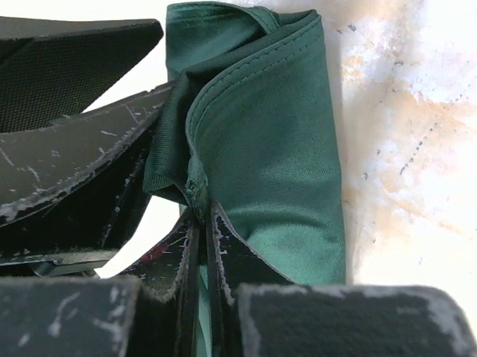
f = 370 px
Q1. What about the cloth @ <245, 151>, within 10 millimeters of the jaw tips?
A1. No.

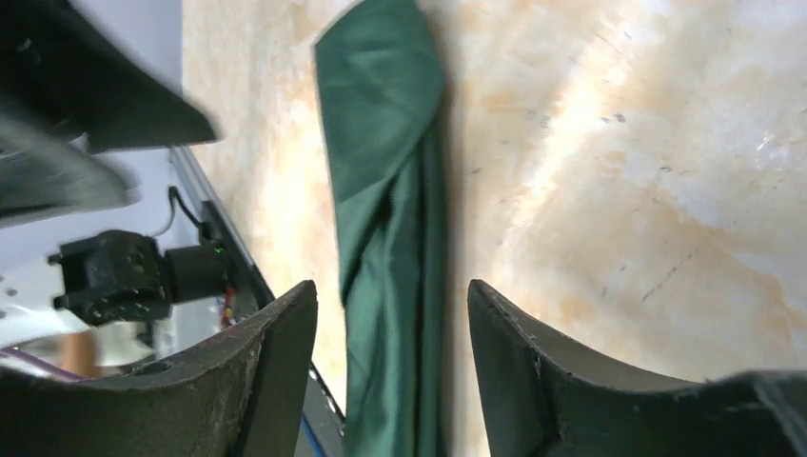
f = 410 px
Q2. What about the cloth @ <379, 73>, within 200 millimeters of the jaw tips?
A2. Yes.

